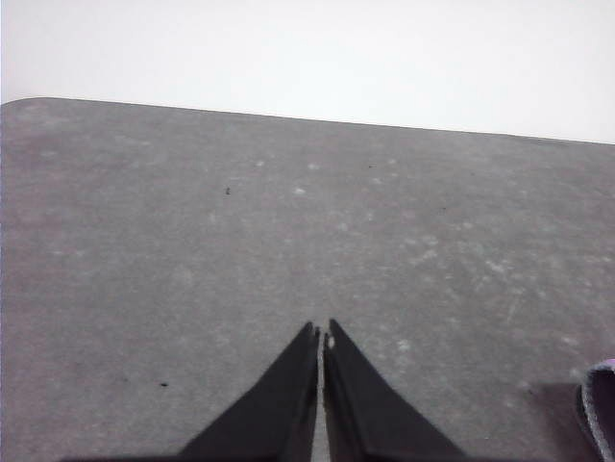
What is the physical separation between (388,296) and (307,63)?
446 mm

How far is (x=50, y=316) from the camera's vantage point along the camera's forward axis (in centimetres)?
28.7

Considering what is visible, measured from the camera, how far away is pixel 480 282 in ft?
1.215

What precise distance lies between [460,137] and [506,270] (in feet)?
1.257

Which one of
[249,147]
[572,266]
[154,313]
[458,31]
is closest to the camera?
[154,313]

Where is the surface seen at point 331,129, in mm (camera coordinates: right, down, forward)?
(17, -158, 683)

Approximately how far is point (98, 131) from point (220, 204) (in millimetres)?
254

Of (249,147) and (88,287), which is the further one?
(249,147)

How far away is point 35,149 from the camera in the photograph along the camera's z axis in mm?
503

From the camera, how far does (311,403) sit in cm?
9.9

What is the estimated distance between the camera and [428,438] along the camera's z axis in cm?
7.3

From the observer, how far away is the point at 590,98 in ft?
2.324

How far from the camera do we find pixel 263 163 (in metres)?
0.542

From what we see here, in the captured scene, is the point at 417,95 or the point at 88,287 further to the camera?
the point at 417,95

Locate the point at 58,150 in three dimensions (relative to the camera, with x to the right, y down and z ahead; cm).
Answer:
(-30.2, -9.2, 50.7)

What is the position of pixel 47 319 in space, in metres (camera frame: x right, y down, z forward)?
(-0.176, 0.057, 0.284)

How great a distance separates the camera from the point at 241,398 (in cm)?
8.4

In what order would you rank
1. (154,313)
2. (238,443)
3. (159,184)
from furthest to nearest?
1. (159,184)
2. (154,313)
3. (238,443)

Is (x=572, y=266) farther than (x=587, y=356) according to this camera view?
Yes

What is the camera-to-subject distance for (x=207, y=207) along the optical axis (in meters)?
0.431

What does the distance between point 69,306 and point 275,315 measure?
0.138 meters

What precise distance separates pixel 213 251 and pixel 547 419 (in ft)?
0.870

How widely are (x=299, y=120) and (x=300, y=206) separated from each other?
0.963 ft
